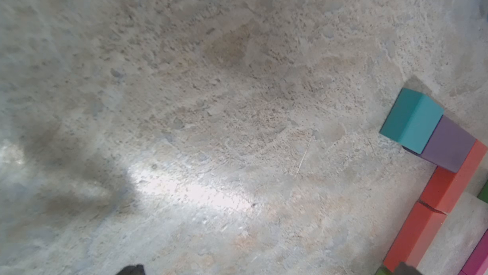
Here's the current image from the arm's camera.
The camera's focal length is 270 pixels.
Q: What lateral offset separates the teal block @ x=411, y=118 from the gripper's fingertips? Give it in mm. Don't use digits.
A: Eighty-one millimetres to the right.
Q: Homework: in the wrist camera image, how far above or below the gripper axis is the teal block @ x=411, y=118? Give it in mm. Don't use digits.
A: Twenty-one millimetres up.
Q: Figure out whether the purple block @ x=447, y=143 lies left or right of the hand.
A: Right.
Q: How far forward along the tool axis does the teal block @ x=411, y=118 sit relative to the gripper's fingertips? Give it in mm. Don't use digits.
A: Seventy-six millimetres.
